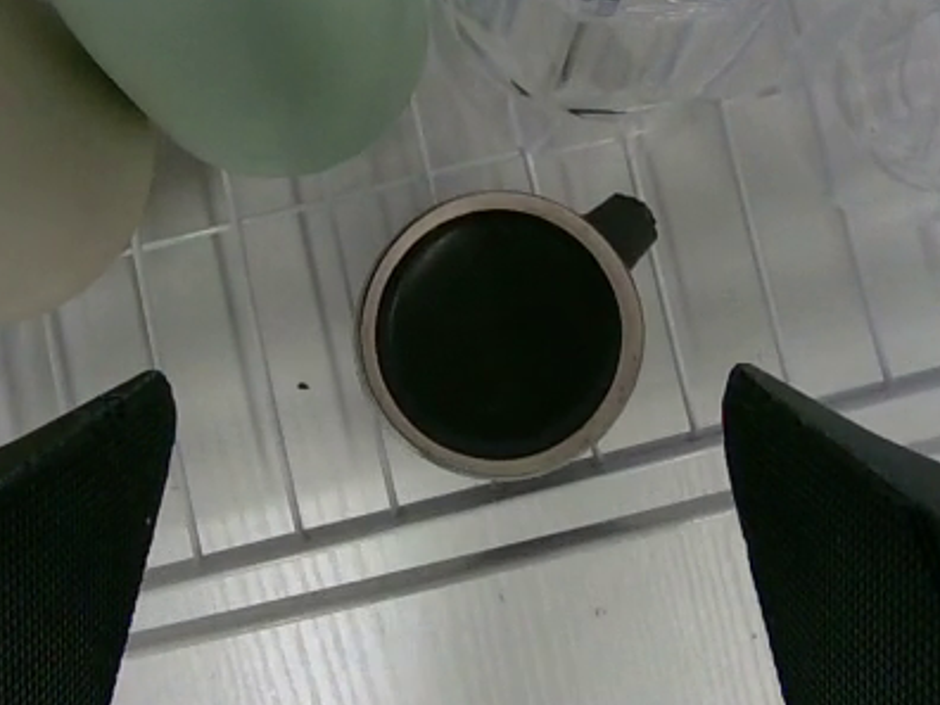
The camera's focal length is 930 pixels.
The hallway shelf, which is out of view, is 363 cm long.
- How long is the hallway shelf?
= 363 cm
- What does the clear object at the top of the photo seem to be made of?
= It seems to be made of clear glass or plastic.
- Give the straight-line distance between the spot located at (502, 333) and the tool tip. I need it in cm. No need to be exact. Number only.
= 2
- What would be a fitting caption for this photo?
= Gripper above a dark round item on a rack
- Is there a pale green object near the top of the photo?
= Yes, a rounded pale green object is near the top.
